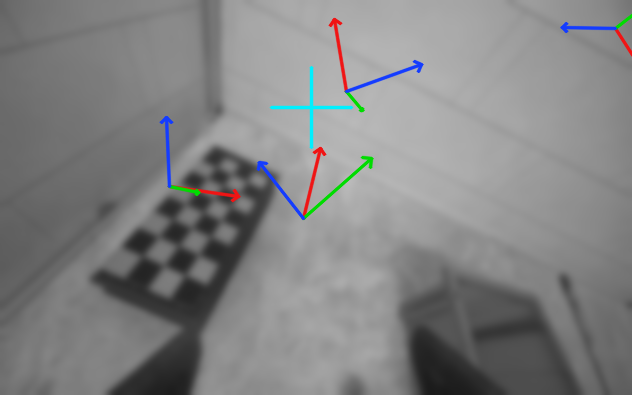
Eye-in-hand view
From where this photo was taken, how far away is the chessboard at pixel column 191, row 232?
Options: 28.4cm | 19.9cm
28.4cm
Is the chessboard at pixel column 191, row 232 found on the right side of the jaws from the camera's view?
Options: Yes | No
No
